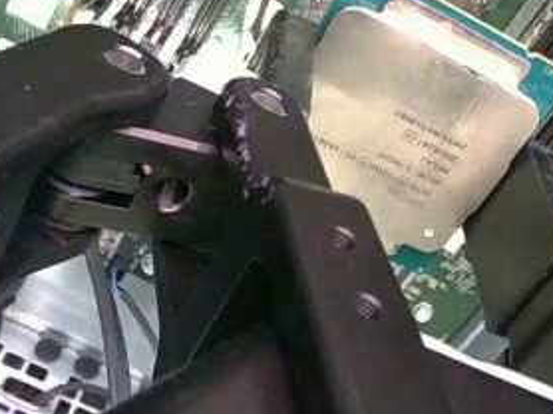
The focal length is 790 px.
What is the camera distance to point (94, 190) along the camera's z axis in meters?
0.105

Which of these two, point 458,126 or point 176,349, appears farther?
point 458,126

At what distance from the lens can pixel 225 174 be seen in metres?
0.105

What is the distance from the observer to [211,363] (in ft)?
0.245

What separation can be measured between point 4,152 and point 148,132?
0.080ft

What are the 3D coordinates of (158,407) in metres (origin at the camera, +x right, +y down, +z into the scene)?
(-0.010, 0.017, 0.068)

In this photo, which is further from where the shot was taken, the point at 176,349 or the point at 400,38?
the point at 400,38

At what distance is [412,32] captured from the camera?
13.1 cm

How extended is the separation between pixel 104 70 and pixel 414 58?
5.6 cm

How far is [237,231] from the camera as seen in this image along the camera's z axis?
9.6cm

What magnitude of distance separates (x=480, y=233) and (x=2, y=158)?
0.301ft

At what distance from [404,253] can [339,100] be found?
3.8 centimetres

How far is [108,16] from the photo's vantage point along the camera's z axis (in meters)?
0.246

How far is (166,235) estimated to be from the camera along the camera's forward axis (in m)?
0.110

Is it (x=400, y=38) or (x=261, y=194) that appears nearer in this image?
(x=261, y=194)

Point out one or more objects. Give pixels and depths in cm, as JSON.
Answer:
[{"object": "cpu", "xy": [414, 134], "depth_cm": 14.1}]

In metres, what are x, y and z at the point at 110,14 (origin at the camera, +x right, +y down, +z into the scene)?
(-0.051, -0.060, 0.246)

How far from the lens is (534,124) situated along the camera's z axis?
0.453ft
